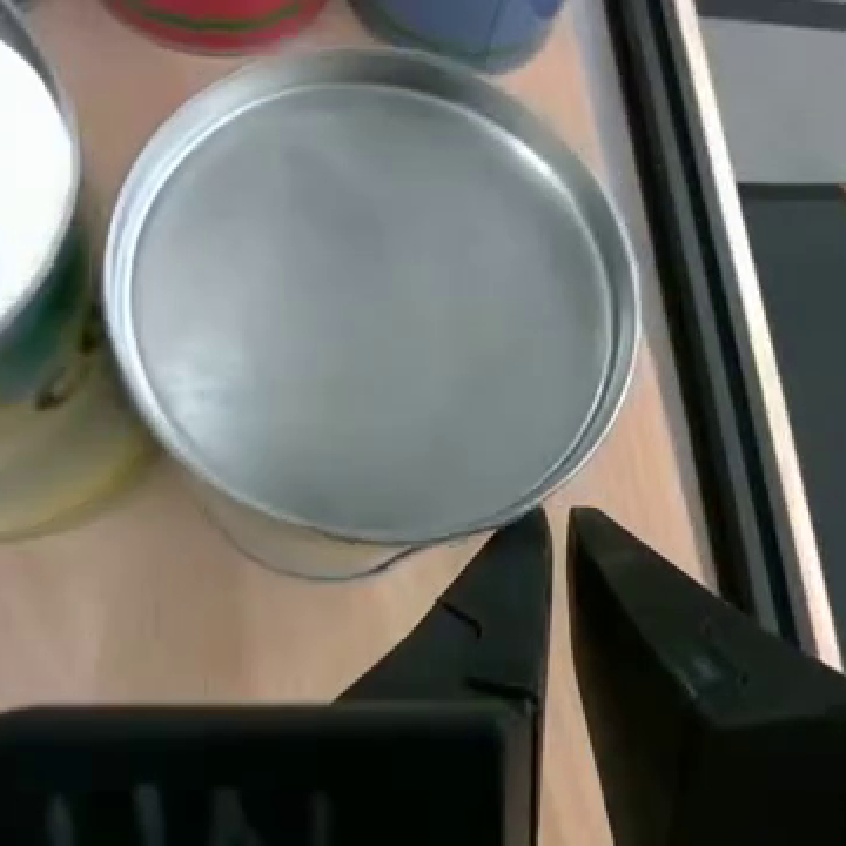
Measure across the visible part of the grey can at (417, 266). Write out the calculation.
True size: about 7.8 cm
Edges: (159, 438), (578, 160)
Size in the image = sqrt((578 - 159)^2 + (438 - 160)^2) = 503 px
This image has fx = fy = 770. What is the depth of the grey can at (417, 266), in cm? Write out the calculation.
Depth = focal length * true size / size in the image = 770 * 7.8 / 503 = 11.9 cm
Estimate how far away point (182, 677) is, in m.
0.166
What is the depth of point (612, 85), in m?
0.274
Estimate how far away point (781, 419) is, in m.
0.260
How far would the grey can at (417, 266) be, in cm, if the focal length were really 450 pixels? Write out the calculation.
Depth = focal length * true size / size in the image = 450 * 7.8 / 503 = 7.0 cm
